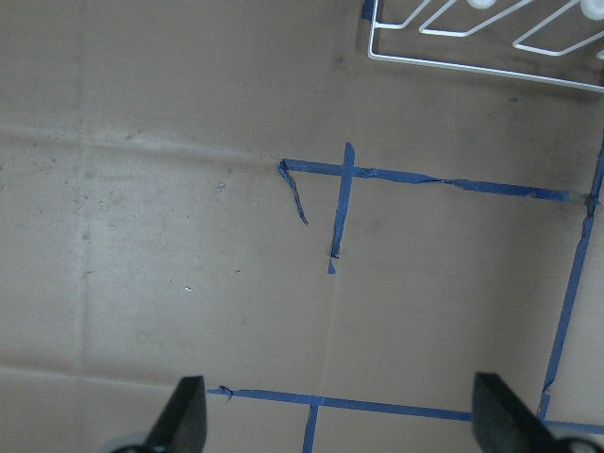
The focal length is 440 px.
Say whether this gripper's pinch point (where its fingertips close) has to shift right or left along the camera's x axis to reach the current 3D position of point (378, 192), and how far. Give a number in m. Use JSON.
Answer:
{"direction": "right", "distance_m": 0.060}

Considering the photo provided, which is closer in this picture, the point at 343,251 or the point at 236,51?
the point at 236,51

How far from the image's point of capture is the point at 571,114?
40.8cm

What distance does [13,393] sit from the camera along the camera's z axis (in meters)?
0.463

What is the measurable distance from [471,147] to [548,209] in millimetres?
98

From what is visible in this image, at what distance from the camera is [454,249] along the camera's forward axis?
432 millimetres

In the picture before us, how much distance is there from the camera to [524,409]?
120mm

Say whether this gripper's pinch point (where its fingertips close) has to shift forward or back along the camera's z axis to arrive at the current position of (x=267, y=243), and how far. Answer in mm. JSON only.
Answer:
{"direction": "forward", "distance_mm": 272}

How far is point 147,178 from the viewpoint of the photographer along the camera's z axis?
42.0 centimetres

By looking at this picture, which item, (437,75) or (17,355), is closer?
(437,75)

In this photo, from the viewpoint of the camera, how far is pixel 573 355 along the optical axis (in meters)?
0.452

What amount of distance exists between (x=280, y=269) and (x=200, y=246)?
0.269ft

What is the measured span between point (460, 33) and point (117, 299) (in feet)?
1.357

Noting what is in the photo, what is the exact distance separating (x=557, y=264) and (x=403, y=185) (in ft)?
0.573

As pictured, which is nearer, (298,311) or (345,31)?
(345,31)

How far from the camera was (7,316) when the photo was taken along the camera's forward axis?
0.447 m

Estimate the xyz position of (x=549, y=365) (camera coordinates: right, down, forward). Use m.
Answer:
(0.255, 0.145, 0.455)

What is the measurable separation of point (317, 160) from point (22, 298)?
329 mm

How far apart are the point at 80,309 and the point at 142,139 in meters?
0.185

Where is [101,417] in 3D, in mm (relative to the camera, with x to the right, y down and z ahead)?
(-217, 205, 468)

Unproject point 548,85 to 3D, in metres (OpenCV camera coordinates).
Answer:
(0.226, -0.130, 0.403)

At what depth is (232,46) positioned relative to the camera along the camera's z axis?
15.66 inches

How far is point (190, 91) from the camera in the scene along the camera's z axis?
1.329 feet

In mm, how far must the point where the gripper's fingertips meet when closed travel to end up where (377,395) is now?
331

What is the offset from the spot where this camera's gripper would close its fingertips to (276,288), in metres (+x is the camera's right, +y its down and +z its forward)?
(-0.039, 0.004, 0.280)
